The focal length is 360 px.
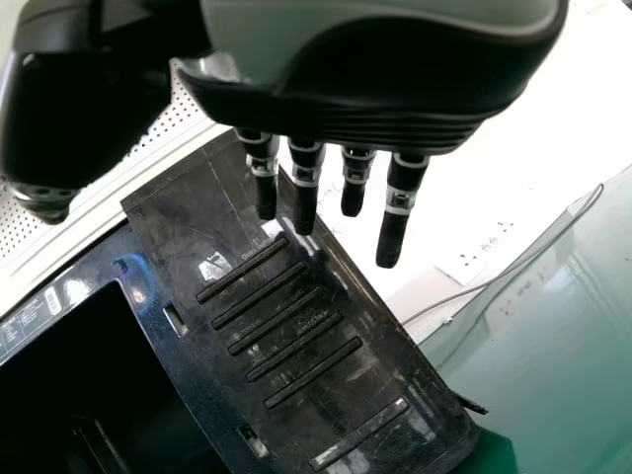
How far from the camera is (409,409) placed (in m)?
0.177

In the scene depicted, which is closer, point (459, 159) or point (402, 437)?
point (402, 437)

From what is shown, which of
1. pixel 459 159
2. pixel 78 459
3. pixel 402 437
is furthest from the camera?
pixel 459 159

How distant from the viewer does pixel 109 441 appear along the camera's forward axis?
0.381 meters

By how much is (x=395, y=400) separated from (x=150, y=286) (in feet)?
0.521

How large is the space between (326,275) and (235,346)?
0.210 feet

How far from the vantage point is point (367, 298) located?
200 mm

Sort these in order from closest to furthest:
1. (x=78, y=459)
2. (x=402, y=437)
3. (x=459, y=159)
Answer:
1. (x=402, y=437)
2. (x=78, y=459)
3. (x=459, y=159)

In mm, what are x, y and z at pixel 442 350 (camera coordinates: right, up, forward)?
(191, -228, 563)

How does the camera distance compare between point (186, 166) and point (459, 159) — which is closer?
point (186, 166)

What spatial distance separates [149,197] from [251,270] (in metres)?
0.079

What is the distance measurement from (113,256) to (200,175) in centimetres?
8.2

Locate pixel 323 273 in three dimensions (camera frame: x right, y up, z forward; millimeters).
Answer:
(-3, -33, 202)

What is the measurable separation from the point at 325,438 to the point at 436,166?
79.0 cm

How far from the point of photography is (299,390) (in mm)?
179

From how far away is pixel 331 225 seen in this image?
74.2 centimetres

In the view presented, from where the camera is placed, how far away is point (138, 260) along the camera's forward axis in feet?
0.686

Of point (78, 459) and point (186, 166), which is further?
point (78, 459)

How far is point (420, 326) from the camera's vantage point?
610 mm

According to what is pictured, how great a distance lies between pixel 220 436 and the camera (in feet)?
0.589

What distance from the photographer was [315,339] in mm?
189

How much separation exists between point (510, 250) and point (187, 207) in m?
0.619

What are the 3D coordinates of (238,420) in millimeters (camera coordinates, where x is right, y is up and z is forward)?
(-50, -114, 176)
